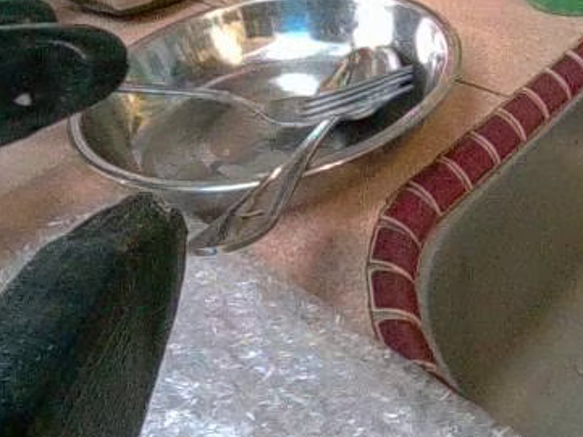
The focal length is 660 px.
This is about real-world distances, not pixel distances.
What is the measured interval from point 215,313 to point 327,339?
3.5cm

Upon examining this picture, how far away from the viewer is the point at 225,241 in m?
0.21

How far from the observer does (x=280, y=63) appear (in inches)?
12.44

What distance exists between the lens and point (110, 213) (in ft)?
0.30

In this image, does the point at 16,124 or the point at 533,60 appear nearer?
the point at 16,124

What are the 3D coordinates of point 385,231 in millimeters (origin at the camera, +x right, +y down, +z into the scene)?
(33, 4, 225)

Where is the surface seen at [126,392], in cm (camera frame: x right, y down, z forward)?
(-1.9, 2.0, 7.8)

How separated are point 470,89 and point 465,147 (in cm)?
4.4

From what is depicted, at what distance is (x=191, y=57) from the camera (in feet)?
1.04

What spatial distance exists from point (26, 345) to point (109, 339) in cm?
1.0

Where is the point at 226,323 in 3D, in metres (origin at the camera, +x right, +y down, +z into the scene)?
(-0.018, 0.029, 0.185)

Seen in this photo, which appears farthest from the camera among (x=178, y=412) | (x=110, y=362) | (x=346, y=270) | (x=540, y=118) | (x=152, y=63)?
(x=152, y=63)

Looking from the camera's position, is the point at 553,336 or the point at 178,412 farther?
the point at 553,336

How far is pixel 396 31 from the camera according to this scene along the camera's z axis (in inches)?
11.39

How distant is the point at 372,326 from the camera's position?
0.19 m

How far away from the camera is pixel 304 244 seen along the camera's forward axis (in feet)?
0.74

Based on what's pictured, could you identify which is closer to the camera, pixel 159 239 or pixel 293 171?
pixel 159 239

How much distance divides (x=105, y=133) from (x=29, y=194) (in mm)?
49

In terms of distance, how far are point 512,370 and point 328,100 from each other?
16.6 centimetres

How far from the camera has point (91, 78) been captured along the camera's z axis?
176 mm

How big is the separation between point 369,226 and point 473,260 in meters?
0.06

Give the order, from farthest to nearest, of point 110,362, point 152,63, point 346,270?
1. point 152,63
2. point 346,270
3. point 110,362

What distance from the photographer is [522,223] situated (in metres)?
0.28
